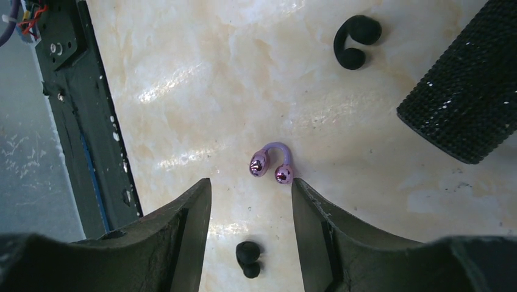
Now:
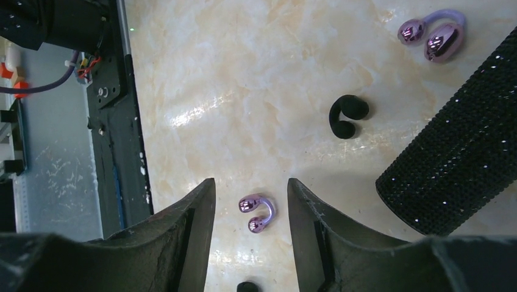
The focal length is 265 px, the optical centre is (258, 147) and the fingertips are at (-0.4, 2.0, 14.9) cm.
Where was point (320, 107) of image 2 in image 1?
[322, 37]
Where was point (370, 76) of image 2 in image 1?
out of view
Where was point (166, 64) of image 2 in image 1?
[130, 8]
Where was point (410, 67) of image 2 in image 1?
out of view
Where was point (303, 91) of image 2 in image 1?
[300, 20]
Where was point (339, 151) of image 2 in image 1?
[346, 85]
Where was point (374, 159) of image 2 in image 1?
[387, 89]
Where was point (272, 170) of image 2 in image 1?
[268, 116]
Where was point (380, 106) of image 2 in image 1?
[394, 27]
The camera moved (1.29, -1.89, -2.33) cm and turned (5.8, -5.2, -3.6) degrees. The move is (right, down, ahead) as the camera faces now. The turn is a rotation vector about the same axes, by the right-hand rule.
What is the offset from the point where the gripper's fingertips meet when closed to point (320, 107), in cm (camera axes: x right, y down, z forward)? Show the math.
In image 1: (322, 37)
Lens distortion: small
Corrected for the turn = (322, 37) rotated by (-5.8, 5.2, 3.6) degrees = (351, 70)
Parallax in y = 70 - 107 = -37 px
Pixels from centre = 70 - 147 = -77 px
Depth = (focal length * move down - pixels from centre * move ahead) / parallax = (265 * (-1.89) - (-77) * (-2.33)) / (-37) = (-500.85 - 179.41) / (-37) = -680.26 / (-37) = 18.4 cm
Right of the camera = (x - centre x) * depth / focal length = (320 - 258) * 18.4 / 265 = 4.3 cm
Down from the camera = (y - centre y) * depth / focal length = (107 - 147) * 18.4 / 265 = -2.8 cm
From the fingertips = (right, down, depth) - fingertips = (4.3, -2.8, 18.4) - (-0.4, 2.0, 14.9) = (4.7, -4.8, 3.5) cm
If I closed now, would that point be between the fingertips? no
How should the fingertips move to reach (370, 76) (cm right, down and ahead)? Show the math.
In image 1: out of view, so can't triangulate
Depth ~ 15.8 cm
Right of the camera = (x - centre x) * depth / focal length = (370 - 258) * 15.8 / 265 = 6.7 cm
Down from the camera = (y - centre y) * depth / focal length = (76 - 147) * 15.8 / 265 = -4.2 cm
From the fingertips = (right, down, depth) - fingertips = (6.7, -4.2, 15.8) - (-0.4, 2.0, 14.9) = (7.1, -6.2, 0.9) cm
If I closed now, would that point be between the fingertips? no
